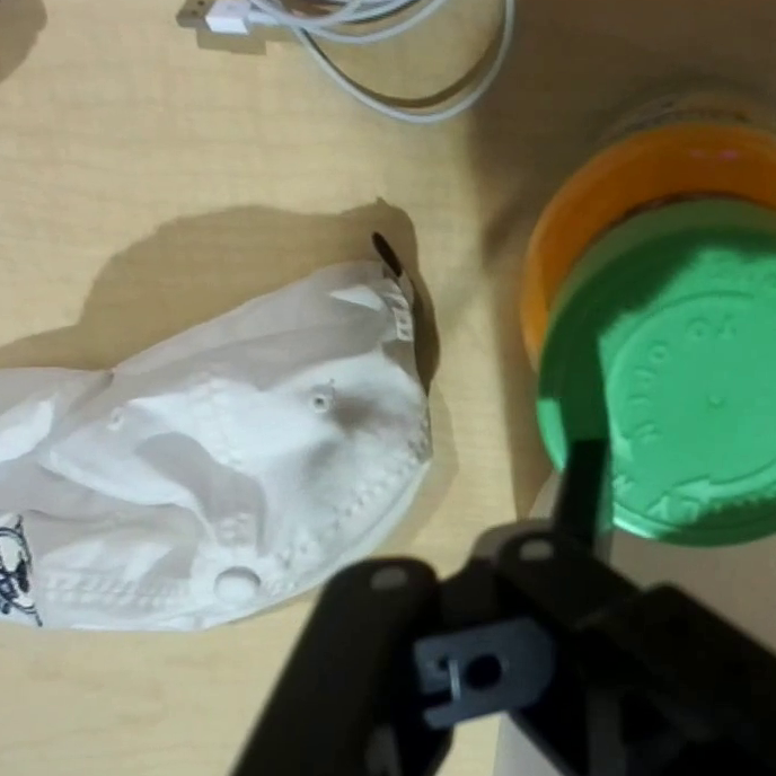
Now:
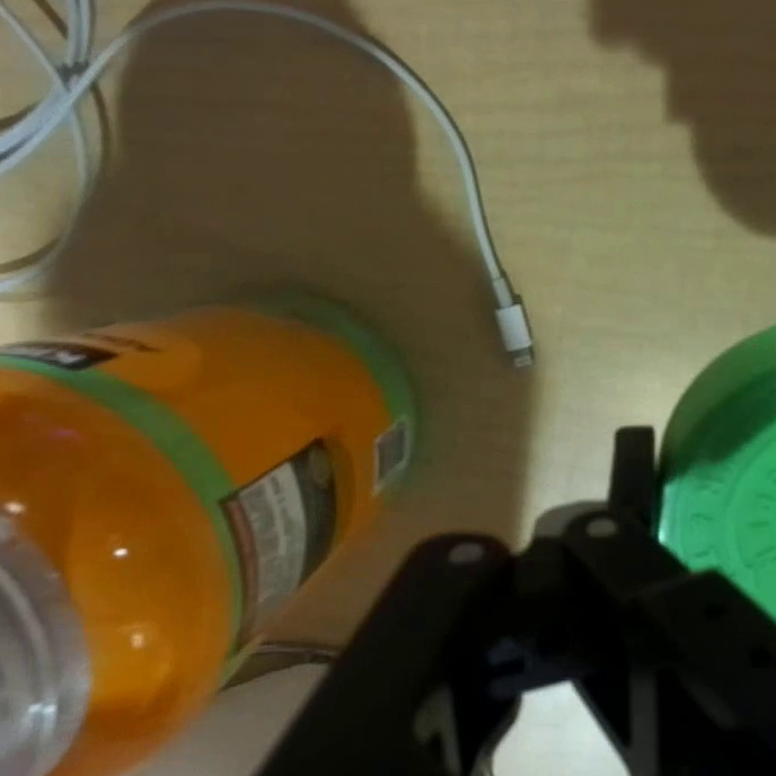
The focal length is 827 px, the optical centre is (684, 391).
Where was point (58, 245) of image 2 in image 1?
[493, 65]
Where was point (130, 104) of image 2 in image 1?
out of view
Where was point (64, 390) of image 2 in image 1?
[747, 135]
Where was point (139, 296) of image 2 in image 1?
[552, 107]
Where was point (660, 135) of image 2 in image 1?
out of view
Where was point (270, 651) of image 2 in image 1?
hidden
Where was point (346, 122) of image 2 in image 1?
out of view
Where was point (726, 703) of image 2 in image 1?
on the gripper
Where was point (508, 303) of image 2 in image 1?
out of view
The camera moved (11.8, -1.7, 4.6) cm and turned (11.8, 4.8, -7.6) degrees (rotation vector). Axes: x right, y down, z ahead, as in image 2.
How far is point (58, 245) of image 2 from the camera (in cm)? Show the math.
Same point in image 1: (493, 65)
Lens distortion: small
With the camera's turn undone = (493, 65) rotated by (-11.8, -4.8, 7.6) degrees = (465, 219)
Disparity in x = 465 - 58 = 407 px
Pixels from centre = 465 - 684 = -219 px
Depth = (focal length × move right - pixels from centre × move ahead) / disparity = (827 × 11.8 - (-219) × 4.6) / 407 = (9758.6 - (-1007.4)) / 407 = 10766 / 407 = 26.5 cm
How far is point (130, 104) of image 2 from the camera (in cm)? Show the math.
Same point in image 1: out of view, so can't triangulate
Depth by eye ≈ 26.8 cm
